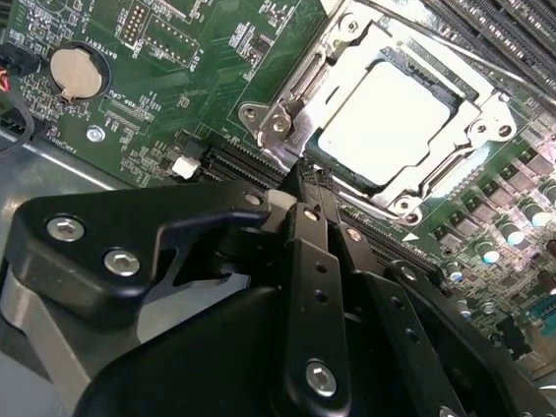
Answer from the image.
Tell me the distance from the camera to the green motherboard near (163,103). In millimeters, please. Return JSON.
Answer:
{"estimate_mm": 165}
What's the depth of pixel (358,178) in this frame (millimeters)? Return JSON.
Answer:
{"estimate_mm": 178}
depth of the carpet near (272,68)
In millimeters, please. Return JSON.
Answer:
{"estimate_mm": null}
